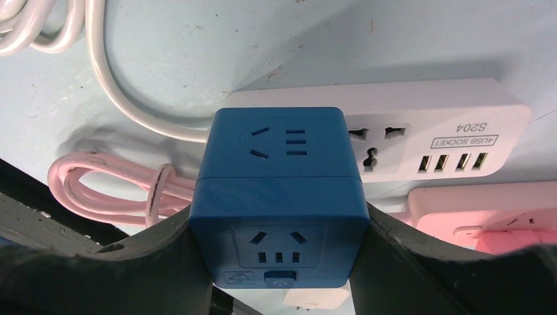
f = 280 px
Q: If something moved straight from the lens to each object at the same pace, which trip, to the white plastic power strip at (427, 131) or the blue plastic cube socket at (279, 197), would be slower?
A: the white plastic power strip
Q: Would a student be correct in claiming the camera is closer to the white plastic power strip at (427, 131) than to the blue plastic cube socket at (279, 197)?
A: no
Q: If something is placed just right of the blue plastic cube socket at (279, 197) in the picture, is it on the side of the blue plastic cube socket at (279, 197) that faces the white plastic power strip at (427, 131)?
A: yes
Q: When shrinking the frame from the right edge only, which survives the crop longest, the blue plastic cube socket at (279, 197) or the white plastic power strip at (427, 131)?
A: the blue plastic cube socket
